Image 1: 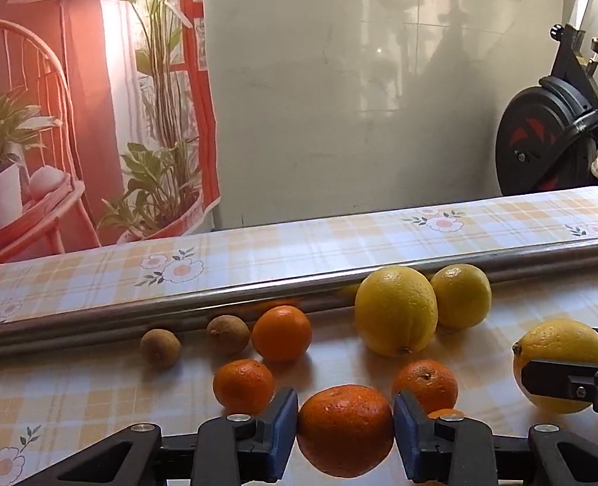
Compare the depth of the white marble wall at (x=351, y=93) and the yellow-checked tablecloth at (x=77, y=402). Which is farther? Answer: Looks like the white marble wall.
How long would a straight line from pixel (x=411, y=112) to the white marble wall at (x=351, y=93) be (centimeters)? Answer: Estimated: 22.3 centimetres.
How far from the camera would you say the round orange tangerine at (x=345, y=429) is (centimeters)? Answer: 12.8 centimetres.
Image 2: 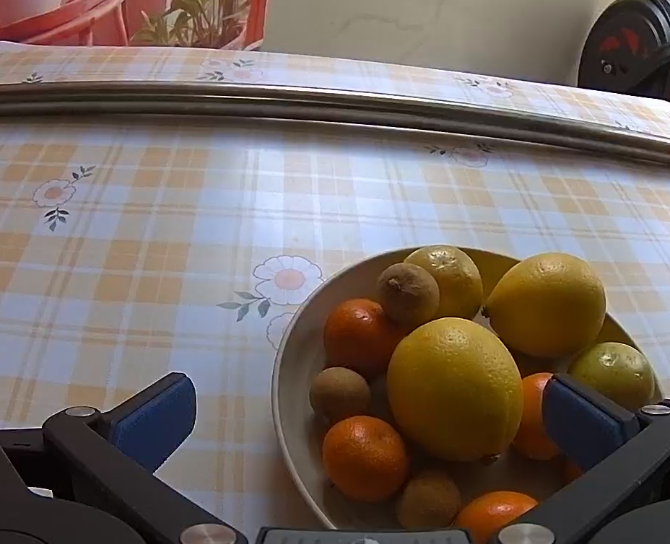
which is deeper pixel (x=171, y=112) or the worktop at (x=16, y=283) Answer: Looks like pixel (x=171, y=112).
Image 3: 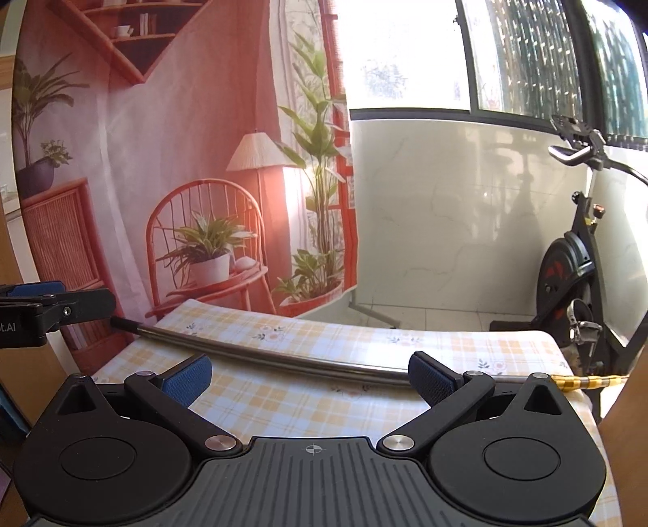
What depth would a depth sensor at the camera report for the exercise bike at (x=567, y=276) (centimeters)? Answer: 86.7 centimetres from the camera.
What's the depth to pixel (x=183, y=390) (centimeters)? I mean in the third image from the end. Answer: Pixel (x=183, y=390) sits about 26.2 centimetres away.
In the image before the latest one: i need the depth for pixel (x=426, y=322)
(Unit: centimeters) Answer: Somewhere near 23.9 centimetres.
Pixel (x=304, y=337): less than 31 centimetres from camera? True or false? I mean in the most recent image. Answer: false
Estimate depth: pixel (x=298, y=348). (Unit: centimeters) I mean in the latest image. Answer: Maybe 58.2 centimetres.
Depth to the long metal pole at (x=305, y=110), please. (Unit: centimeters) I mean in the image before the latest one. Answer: The camera is 41.9 centimetres from the long metal pole at (x=305, y=110).
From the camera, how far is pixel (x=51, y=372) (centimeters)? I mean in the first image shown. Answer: 27.7 centimetres, roughly.
